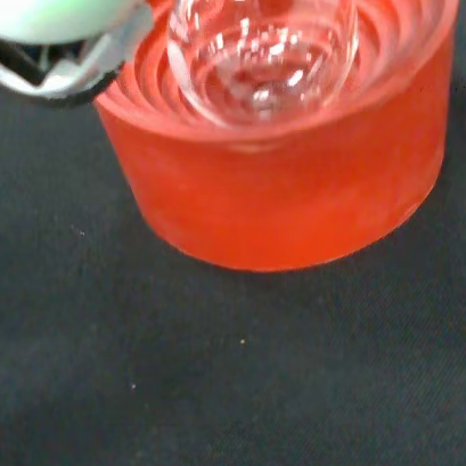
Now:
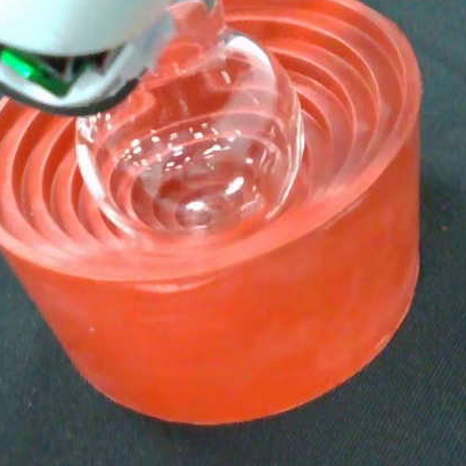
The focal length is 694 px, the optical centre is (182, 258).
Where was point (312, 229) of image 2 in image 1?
[370, 100]
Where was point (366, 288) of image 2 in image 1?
[404, 158]
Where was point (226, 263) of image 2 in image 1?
[301, 126]
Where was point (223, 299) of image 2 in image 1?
[295, 156]
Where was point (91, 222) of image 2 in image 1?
[174, 105]
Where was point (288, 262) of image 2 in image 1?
[349, 128]
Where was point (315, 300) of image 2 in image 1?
[364, 163]
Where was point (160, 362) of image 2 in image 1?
[236, 213]
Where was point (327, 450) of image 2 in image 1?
[363, 289]
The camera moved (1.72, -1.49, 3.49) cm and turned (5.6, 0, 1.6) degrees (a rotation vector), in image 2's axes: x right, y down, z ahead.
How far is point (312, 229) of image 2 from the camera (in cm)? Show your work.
Match in image 1: (370, 100)
Lens distortion: small
With the camera's turn undone = (370, 100) rotated by (-5.6, 0, -1.6) degrees = (363, 165)
Parallax in y = 165 - 229 = -64 px
Pixels from centre = 165 - 258 = -93 px
Depth = (focal length * move down - pixels from centre * move ahead) / parallax = (694 * (-1.49) - (-93) * 3.49) / (-64) = (-1034.06 - (-324.57)) / (-64) = -709.49 / (-64) = 11.1 cm
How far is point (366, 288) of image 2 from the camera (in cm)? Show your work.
Match in image 1: (404, 158)
Lens distortion: small
With the camera's turn undone = (404, 158) rotated by (-5.6, 0, -1.6) degrees = (400, 220)
Parallax in y = 220 - 288 = -68 px
Pixels from centre = 220 - 258 = -38 px
Depth = (focal length * move down - pixels from centre * move ahead) / parallax = (694 * (-1.49) - (-38) * 3.49) / (-68) = (-1034.06 - (-132.62)) / (-68) = -901.44 / (-68) = 13.3 cm
